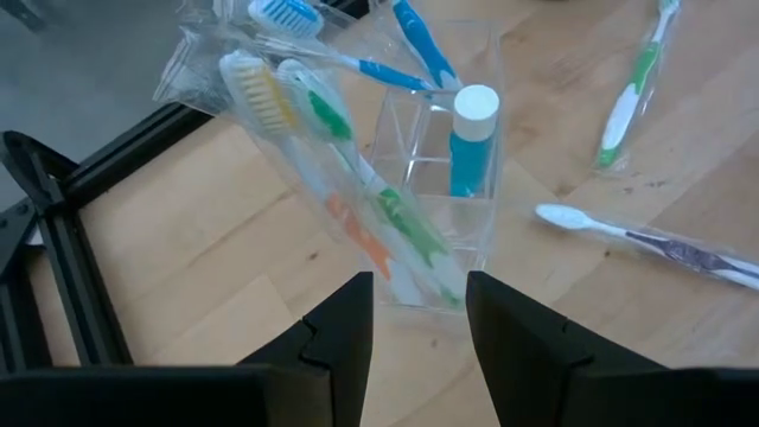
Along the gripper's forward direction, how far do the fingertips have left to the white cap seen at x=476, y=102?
About 10.6 cm
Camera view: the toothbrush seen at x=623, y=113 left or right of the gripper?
Right
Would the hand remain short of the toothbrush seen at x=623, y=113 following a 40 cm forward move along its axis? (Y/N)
N
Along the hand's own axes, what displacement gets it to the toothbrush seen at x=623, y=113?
Right 15.9 cm, up 3.3 cm and forward 18.2 cm
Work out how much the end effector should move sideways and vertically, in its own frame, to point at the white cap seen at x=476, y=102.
Right 3.7 cm and up 4.4 cm
